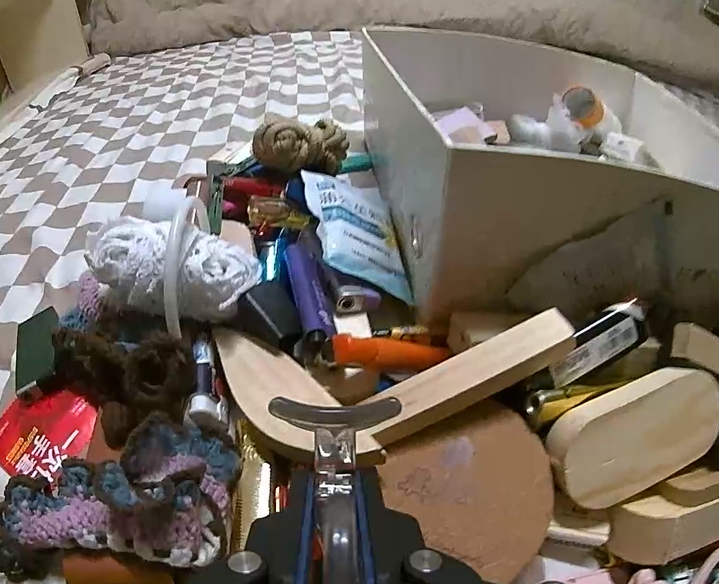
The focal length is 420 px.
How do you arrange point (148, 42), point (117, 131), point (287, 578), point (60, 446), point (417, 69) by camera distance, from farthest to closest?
point (148, 42) > point (117, 131) > point (417, 69) > point (60, 446) > point (287, 578)

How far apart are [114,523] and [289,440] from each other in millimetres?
73

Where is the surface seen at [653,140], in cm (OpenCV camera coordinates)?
(31.4, -18.1, 34.9)

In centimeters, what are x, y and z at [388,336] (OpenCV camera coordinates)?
(1.4, 2.2, 20.6)

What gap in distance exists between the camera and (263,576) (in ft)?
0.21

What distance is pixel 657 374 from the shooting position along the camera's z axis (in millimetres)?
142

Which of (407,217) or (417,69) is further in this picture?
(417,69)

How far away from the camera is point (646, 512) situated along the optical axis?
0.12 metres

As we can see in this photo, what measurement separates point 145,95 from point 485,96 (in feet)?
1.58

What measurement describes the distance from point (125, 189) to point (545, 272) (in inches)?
13.56

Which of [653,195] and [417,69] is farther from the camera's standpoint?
[417,69]

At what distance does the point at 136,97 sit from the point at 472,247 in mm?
589

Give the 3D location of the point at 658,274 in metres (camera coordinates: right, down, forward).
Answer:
(0.167, -0.019, 0.191)

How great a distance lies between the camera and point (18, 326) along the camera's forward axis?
0.20m

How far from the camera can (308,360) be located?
18.1 cm

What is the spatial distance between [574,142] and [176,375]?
1.281 ft

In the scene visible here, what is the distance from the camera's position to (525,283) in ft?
0.63

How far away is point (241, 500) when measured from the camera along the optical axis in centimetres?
14.3

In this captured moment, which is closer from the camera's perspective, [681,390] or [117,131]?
[681,390]

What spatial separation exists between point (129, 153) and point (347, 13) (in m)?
0.68

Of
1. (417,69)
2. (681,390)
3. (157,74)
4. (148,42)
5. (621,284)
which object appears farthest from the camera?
(148,42)

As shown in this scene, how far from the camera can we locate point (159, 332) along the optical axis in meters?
0.16

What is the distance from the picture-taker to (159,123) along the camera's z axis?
449mm
